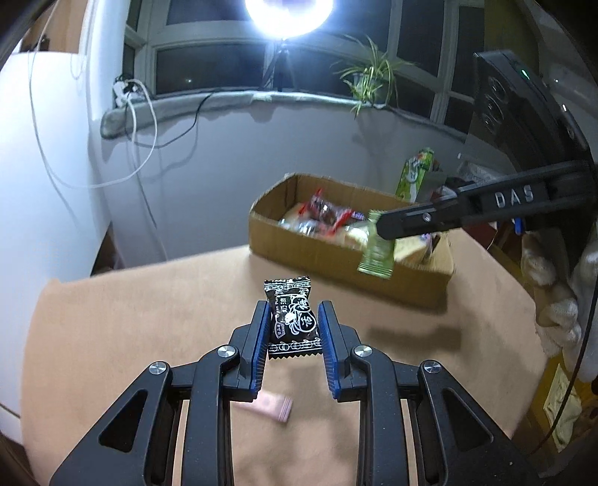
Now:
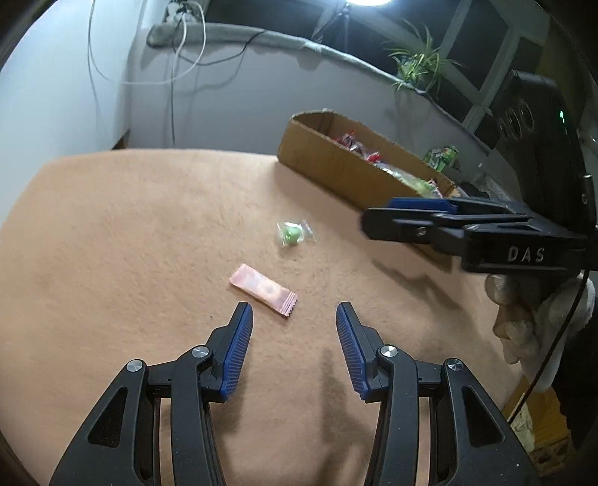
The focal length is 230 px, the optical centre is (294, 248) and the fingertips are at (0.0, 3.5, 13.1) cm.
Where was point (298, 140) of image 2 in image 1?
[263, 233]
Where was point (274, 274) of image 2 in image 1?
[268, 385]
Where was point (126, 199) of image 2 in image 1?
[124, 332]
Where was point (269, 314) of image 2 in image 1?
[269, 424]
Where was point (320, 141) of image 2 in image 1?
[284, 232]
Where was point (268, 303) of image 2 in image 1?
[267, 414]
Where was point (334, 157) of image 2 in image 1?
[302, 245]
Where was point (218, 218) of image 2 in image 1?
[208, 339]
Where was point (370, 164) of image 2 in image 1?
[339, 240]
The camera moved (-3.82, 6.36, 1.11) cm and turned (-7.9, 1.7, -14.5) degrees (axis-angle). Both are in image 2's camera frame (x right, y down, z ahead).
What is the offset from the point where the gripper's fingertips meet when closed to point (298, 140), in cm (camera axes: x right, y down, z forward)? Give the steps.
In image 1: (263, 233)
Lens distortion: too large to triangulate
Depth ≈ 25.3 cm
Right of the camera ≈ 0.4 cm
Down from the camera ≈ -12.9 cm
Offset = (right, down, depth) − fingertips = (0.4, -12.9, 25.3) − (0.0, 3.5, 13.1) = (0.4, -16.4, 12.2) cm
Would closing now pinch that exact spot? no
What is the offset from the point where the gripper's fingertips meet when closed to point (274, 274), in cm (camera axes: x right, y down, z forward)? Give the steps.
In image 1: (268, 385)
Lens distortion: too large to triangulate
Depth ≈ 17.6 cm
Right of the camera = (x − centre x) × depth ÷ focal length = (274 − 294) × 17.6 ÷ 230 = -1.5 cm
Down from the camera = (y − centre y) × depth ÷ focal length = (274 − 248) × 17.6 ÷ 230 = 2.0 cm
Offset = (right, down, depth) − fingertips = (-1.5, 2.0, 17.6) − (0.0, 3.5, 13.1) = (-1.5, -1.5, 4.5) cm
Would closing now pinch that exact spot? no
